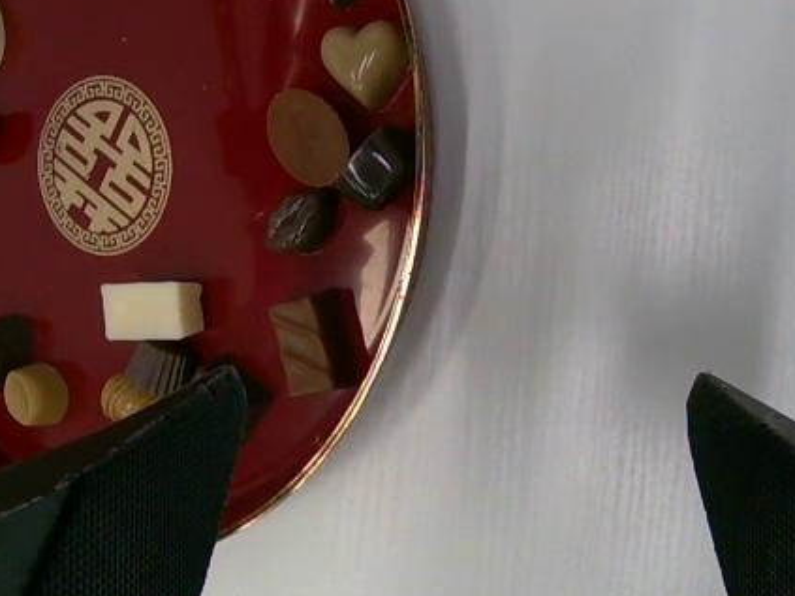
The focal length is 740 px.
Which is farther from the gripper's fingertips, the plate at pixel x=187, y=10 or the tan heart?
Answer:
the plate
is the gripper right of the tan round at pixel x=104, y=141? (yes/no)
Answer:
yes
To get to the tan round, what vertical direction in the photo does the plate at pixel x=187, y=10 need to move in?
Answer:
down
